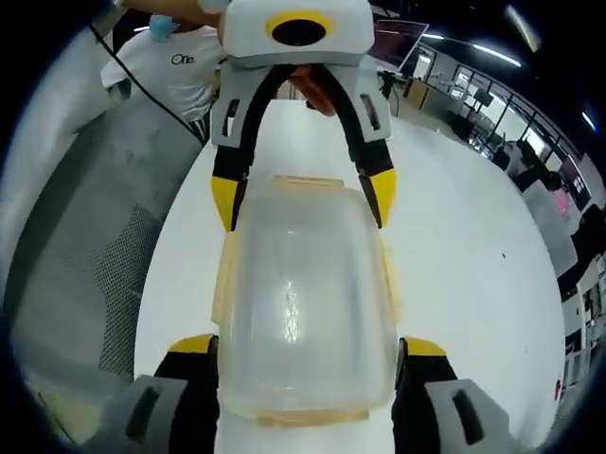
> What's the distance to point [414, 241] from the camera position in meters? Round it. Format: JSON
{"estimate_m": 0.24}
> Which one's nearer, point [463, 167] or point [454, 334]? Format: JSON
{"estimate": "point [454, 334]"}
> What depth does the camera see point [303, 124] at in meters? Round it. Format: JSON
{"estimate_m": 0.38}
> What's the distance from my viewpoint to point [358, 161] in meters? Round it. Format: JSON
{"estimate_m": 0.13}
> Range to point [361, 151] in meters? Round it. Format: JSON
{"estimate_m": 0.12}
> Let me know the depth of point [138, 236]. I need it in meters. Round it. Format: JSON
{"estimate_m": 0.20}
